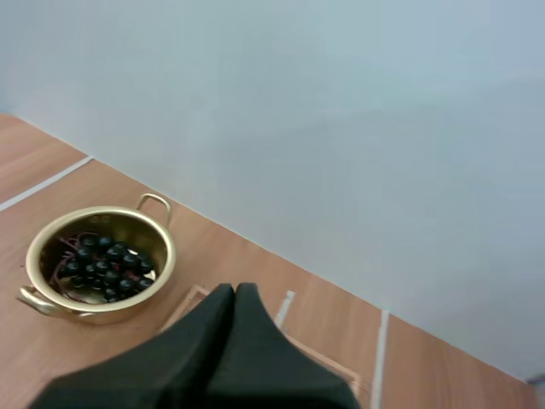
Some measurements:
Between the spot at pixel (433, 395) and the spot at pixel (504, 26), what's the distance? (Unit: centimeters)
Just about 48.1 cm.
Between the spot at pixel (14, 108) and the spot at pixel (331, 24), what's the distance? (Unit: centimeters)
Just about 63.4 cm.
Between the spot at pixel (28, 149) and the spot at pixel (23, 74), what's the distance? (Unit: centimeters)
Just about 13.1 cm.
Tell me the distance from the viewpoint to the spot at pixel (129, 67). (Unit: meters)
Approximately 0.492 m.
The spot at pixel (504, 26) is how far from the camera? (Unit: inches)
Maybe 12.4 in.
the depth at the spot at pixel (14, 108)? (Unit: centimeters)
Approximately 63.9 cm.
